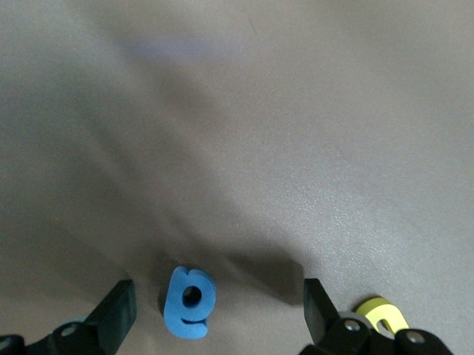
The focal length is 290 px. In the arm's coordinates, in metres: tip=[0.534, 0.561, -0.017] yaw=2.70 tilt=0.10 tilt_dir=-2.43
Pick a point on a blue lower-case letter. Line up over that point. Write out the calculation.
Blue lower-case letter: pixel (190, 303)
Where the gripper would land: (219, 282)
Error right in the image ~ -0.014 m
Error up in the image ~ -0.003 m
Image right, in the arm's axes = (cos(yaw), sin(yaw)) = (cos(2.70), sin(2.70)) = (-0.904, 0.427)
Image up, in the arm's axes = (-sin(yaw), cos(yaw)) = (-0.427, -0.904)
Move = error right * image right + error up * image up = -0.014 * (-0.904, 0.427) + (-0.003) * (-0.427, -0.904) = (0.014, -0.003) m
New position = tip + move = (0.534, 0.561) + (0.014, -0.003) = (0.548, 0.558) m
Distance to move = sqrt(0.014**2 + (-0.003)**2) = 0.014 m
Already lined up (within 0.02 m)? 0.014 < 0.02, so yes
